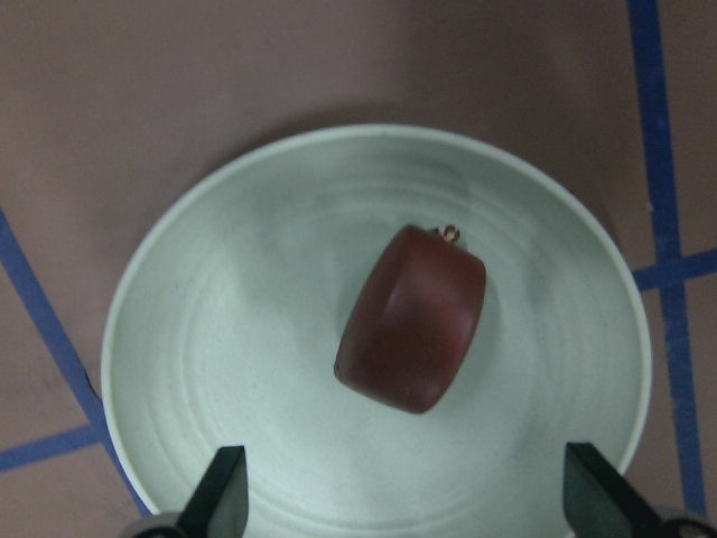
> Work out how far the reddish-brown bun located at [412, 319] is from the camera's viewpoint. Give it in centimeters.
16.5 cm
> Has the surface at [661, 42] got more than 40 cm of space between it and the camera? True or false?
False
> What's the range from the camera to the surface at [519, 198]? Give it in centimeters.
17.5 cm
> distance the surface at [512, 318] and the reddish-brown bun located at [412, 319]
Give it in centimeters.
5.5 cm
